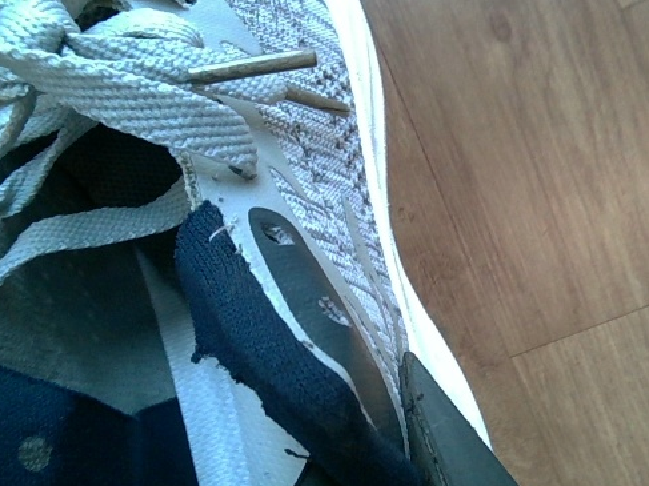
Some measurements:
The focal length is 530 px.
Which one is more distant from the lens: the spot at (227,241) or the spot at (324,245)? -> The spot at (324,245).
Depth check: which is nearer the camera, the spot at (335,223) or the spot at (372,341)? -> The spot at (372,341).
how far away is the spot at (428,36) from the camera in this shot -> 0.255 m.
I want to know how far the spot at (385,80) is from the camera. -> 0.259 m.
